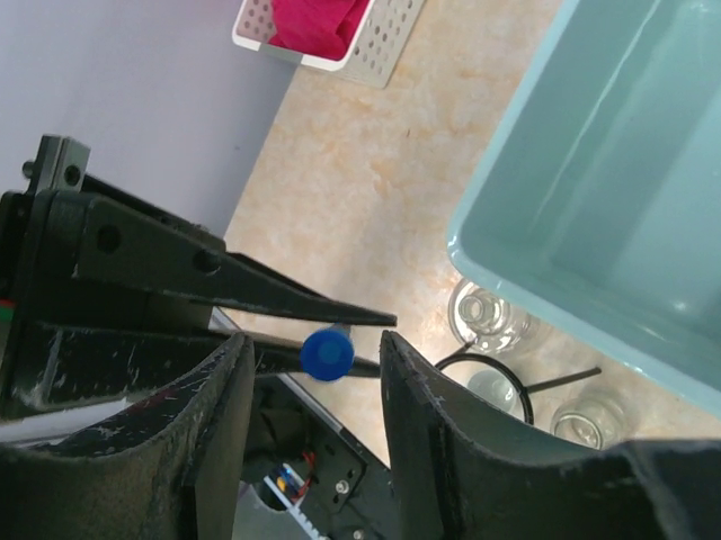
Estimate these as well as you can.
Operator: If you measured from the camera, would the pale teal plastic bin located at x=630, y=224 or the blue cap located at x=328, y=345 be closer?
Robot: blue cap
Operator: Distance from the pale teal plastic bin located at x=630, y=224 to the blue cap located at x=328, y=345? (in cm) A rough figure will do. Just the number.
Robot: 37
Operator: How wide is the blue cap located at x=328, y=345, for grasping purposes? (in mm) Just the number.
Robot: 13
